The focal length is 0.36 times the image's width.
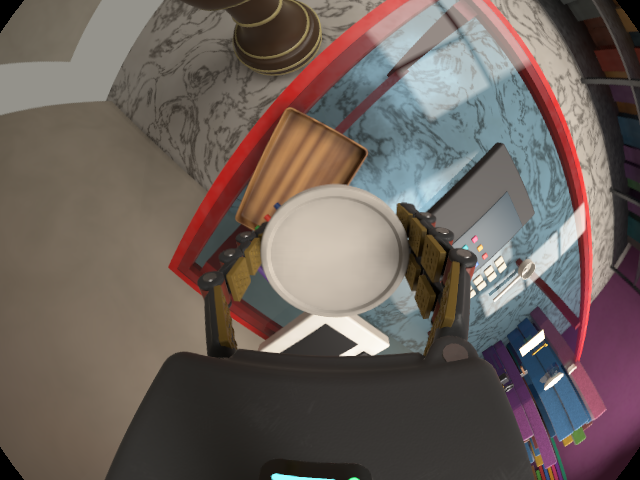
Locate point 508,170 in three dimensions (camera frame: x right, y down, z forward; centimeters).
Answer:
(48.3, -17.8, 43.0)

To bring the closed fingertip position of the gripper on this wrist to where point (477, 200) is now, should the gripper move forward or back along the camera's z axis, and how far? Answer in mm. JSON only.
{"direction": "forward", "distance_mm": 306}

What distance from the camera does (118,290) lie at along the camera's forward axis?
24.96 inches

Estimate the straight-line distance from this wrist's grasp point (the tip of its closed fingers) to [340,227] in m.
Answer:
0.029

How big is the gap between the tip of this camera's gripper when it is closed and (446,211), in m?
0.446

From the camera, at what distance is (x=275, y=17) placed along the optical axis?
0.667 m

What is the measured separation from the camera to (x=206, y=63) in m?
1.115

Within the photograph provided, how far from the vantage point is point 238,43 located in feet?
2.968

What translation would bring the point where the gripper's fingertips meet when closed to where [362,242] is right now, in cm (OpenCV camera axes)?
(1.6, 0.4, -2.6)

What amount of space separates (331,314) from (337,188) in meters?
0.096

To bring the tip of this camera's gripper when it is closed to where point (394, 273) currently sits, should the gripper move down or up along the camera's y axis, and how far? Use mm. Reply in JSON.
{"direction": "down", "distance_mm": 25}

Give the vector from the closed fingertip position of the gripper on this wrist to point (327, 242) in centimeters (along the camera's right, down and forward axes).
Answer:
(-0.6, 0.4, -2.4)

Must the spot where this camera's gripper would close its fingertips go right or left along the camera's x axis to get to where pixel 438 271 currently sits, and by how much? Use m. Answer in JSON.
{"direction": "right", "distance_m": 0.047}

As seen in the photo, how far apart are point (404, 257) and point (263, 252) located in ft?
0.306

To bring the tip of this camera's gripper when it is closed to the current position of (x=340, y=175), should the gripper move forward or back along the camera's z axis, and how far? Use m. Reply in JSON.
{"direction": "forward", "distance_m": 0.341}

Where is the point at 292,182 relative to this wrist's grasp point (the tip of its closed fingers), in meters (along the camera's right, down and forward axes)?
(-0.075, -0.132, 0.356)

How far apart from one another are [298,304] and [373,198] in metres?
0.095

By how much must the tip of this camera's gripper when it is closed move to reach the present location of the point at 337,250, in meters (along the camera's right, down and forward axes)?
(0.000, 0.009, -0.022)

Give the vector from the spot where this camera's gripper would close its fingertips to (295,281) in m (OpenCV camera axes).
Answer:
(-0.028, 0.032, -0.008)

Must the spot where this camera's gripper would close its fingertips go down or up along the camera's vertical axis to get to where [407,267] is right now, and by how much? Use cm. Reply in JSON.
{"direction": "down", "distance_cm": 2.1}
